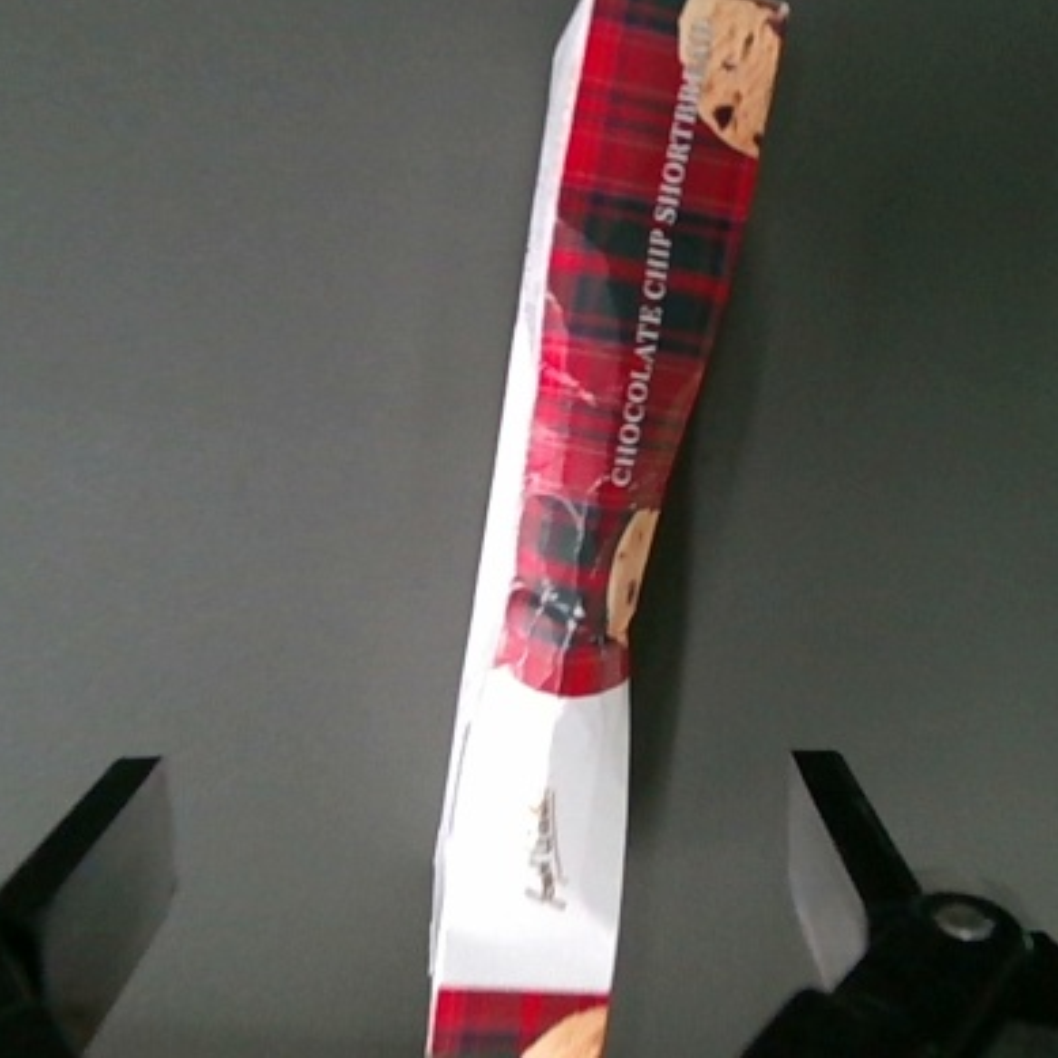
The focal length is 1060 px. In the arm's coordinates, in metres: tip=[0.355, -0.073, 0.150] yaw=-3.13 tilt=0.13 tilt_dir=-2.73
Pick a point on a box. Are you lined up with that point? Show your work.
Box: at (613, 512)
Spot straight below the gripper: (448, 560)
Error right in the image ≈ 0.032 m
Error up in the image ≈ 0.026 m
Image right, in the arm's axes = (cos(yaw), sin(yaw)) = (cos(-3.13), sin(-3.13)) = (-1.000, -0.012)
Image up, in the arm's axes = (-sin(yaw), cos(yaw)) = (0.012, -1.000)
Move = error right × image right + error up × image up = 0.032 × (-1.000, -0.012) + 0.026 × (0.012, -1.000) = (-0.032, -0.026) m
Target = tip + move = (0.355, -0.073) + (-0.032, -0.026) = (0.323, -0.099) m
Length of the move = √((-0.032)² + (-0.026)²) = 0.041 m
Lined up (within 0.02 m)? 0.041 ≥ 0.02, so no
